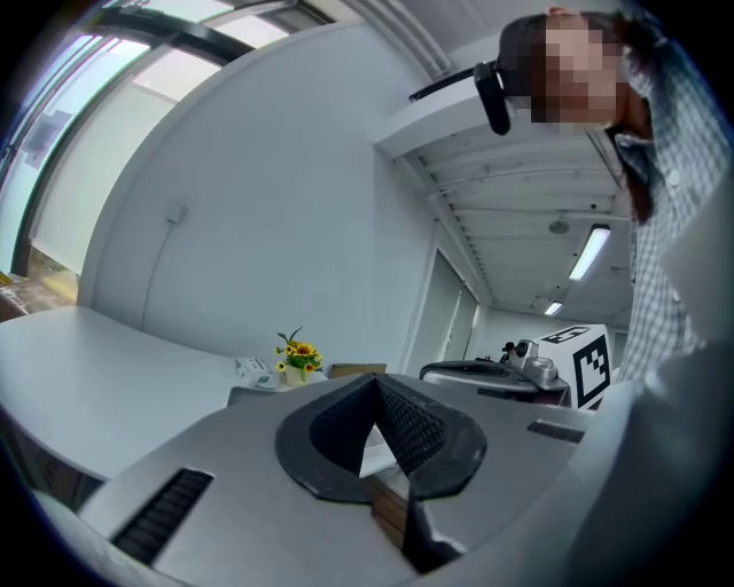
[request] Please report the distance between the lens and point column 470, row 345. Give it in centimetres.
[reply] 417.5 cm
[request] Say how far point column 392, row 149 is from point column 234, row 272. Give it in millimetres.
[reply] 1402 mm
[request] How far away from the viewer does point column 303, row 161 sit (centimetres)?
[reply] 80.7 cm
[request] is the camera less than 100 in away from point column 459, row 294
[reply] no
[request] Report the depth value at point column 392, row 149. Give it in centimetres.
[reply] 114.6 cm
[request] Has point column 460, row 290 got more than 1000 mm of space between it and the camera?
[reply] yes
